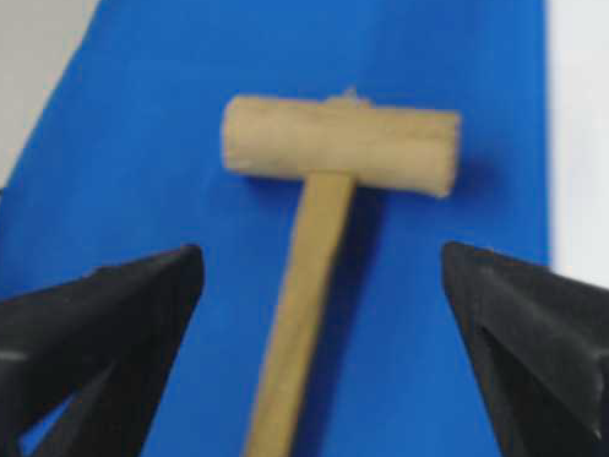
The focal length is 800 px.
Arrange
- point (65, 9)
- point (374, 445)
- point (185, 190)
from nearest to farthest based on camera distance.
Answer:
point (374, 445), point (185, 190), point (65, 9)

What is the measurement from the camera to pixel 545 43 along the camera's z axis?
449 millimetres

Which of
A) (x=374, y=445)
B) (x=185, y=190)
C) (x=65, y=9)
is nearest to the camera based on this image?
(x=374, y=445)

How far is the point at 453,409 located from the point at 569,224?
11.1 centimetres

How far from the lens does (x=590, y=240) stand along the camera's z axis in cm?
37.2

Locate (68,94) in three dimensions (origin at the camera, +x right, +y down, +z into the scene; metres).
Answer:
(-0.145, -0.082, 0.493)

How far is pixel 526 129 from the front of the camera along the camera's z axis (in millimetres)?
414

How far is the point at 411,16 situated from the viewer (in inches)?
18.82

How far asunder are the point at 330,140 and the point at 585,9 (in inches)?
7.61

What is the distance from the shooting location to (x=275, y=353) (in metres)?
0.345

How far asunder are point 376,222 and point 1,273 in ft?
0.645

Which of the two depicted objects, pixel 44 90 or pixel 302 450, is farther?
pixel 44 90

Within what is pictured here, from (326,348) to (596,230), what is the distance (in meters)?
0.140

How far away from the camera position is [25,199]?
0.446 meters

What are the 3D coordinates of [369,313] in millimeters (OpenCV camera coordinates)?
(30, 39, 369)

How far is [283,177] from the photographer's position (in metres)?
0.405

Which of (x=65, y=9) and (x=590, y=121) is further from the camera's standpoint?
(x=65, y=9)

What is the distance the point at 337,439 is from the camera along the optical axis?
33.8cm

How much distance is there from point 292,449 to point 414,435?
0.051 meters

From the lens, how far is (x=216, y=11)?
1.659 feet

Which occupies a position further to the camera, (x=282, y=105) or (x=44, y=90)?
(x=44, y=90)

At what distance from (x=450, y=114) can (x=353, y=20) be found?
13.1cm

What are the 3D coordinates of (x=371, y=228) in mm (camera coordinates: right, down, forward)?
(33, 0, 395)
